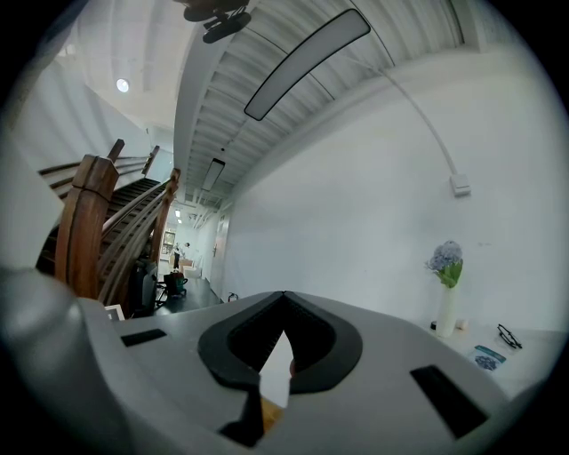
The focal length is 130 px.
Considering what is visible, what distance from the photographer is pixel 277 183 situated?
148.0 centimetres

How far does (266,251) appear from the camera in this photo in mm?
1366

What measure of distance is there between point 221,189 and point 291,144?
230.8cm

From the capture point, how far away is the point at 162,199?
1.73m

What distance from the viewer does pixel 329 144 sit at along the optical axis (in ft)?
3.24

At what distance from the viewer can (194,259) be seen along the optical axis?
401.8cm

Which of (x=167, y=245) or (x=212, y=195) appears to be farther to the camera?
(x=167, y=245)

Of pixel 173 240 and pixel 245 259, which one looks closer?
pixel 245 259

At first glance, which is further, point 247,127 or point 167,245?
point 167,245

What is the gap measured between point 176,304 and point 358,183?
2874mm

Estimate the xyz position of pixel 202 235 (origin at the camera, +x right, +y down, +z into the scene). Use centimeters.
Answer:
(-280.2, 31.6, 418.6)

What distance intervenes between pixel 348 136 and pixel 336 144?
0.12m

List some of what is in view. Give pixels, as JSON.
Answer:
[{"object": "wooden staircase", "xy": [98, 222]}]

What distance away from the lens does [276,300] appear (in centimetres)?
9.4

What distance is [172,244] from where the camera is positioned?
12.552 feet

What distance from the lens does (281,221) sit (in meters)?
1.27

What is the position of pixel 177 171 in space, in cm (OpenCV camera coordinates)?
(-198.6, -103.8, 200.8)

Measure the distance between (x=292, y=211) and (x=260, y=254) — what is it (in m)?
0.61
